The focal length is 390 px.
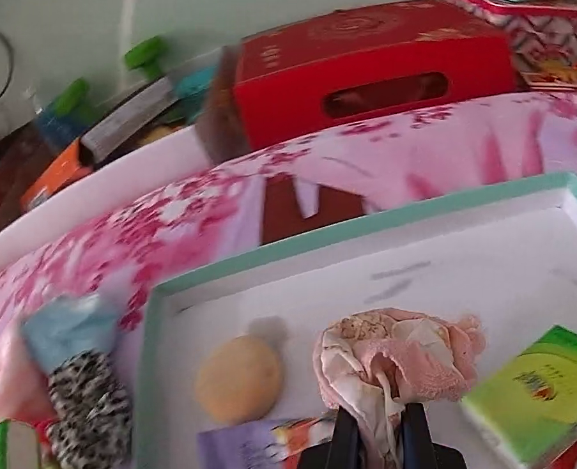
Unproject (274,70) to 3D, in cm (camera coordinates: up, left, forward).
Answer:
(18.8, 2.4, 42.6)

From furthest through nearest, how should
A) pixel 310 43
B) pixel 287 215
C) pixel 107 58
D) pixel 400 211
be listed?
pixel 107 58 → pixel 310 43 → pixel 287 215 → pixel 400 211

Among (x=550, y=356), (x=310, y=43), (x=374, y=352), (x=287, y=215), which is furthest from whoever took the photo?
(x=310, y=43)

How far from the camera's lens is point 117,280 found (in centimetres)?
32.0

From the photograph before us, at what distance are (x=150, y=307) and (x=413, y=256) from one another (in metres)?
0.17

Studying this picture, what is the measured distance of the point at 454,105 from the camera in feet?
1.13

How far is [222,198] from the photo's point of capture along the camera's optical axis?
1.130 ft

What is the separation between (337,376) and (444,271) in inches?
5.07

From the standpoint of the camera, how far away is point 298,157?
0.35 meters

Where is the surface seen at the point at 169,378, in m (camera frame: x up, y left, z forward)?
(-0.086, 0.078, 0.229)

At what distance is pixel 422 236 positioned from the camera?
0.24m

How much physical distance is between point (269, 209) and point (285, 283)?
80 mm

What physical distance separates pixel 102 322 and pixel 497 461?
26.5 centimetres

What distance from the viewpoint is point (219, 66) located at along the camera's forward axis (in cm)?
56.0

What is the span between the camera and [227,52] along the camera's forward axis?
62.4 cm

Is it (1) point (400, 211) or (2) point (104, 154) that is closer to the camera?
(1) point (400, 211)

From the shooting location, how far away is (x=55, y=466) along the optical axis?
0.654 ft

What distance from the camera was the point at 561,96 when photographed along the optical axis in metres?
0.32

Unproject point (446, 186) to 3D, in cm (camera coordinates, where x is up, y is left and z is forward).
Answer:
(3.7, -11.1, 26.5)

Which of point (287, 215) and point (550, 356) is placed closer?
point (550, 356)

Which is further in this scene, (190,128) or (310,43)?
(310,43)

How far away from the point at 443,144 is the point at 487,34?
0.716ft

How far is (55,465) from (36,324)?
102 mm
